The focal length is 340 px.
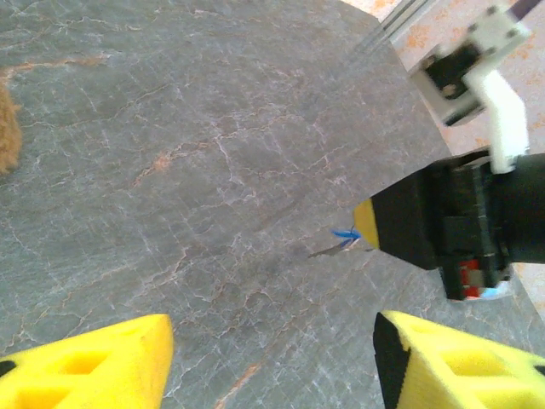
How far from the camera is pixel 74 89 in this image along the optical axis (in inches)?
9.74

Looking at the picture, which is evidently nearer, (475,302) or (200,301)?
(200,301)

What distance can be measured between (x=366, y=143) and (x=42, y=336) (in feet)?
1.336

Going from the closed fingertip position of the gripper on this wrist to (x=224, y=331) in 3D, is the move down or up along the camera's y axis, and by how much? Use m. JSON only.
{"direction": "down", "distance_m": 0.054}

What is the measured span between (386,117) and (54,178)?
1.526 feet

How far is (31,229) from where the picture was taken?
19.5 cm

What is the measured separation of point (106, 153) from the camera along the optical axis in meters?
0.240

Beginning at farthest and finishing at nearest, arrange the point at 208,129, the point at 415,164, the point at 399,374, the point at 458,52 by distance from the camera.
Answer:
the point at 415,164 > the point at 208,129 > the point at 458,52 > the point at 399,374

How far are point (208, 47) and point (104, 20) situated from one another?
0.102 meters

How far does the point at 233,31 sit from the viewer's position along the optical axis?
0.392 metres

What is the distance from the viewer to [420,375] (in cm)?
6.6

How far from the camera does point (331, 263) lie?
1.057 ft

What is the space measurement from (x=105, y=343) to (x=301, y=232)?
10.01 inches

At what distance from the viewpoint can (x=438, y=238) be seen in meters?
0.188

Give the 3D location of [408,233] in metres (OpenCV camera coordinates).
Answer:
(0.083, 0.017, 0.199)

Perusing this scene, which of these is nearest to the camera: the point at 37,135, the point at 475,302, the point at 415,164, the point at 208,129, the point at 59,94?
the point at 37,135

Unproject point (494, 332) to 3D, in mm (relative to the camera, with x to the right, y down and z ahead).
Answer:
(299, 169, 439)

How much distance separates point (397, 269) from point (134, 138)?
302 millimetres

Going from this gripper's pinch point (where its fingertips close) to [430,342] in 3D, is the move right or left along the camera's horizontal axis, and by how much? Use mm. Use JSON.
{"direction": "right", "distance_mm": 34}

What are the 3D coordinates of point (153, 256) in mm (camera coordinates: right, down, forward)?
(-79, 35, 229)

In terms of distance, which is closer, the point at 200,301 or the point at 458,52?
the point at 458,52

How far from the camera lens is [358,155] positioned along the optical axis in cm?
43.1

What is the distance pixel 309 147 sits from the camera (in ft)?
1.246

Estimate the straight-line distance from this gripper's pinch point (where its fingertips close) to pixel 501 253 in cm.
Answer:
13.3

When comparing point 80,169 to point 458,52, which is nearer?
point 458,52

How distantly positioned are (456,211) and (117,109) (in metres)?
0.247

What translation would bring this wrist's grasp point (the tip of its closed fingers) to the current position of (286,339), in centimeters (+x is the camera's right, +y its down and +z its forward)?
(1.3, 7.0, 16.6)
